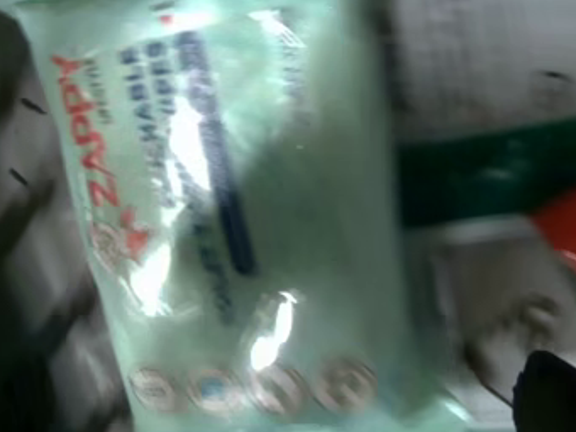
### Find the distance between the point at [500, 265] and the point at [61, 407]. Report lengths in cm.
Straight line: 13.8 cm.

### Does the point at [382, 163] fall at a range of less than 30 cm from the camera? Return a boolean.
true

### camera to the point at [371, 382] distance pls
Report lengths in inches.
Estimated at 4.6 in.

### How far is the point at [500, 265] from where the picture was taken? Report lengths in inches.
Depth: 5.0 in.

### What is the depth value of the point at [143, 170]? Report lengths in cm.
The camera is 11.3 cm from the point at [143, 170].

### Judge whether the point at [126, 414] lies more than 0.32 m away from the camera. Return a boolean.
false

